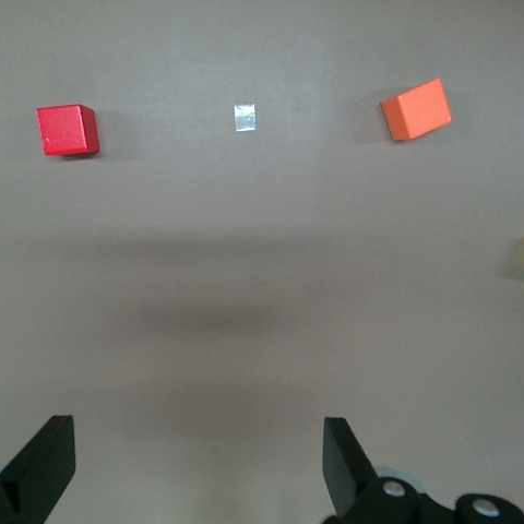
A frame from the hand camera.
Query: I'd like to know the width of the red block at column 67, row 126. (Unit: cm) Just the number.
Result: 6.3
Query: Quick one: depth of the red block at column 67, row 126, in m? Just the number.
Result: 0.456
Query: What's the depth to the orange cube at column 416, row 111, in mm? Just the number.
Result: 464
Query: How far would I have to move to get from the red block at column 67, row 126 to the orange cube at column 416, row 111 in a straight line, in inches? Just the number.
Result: 15.1
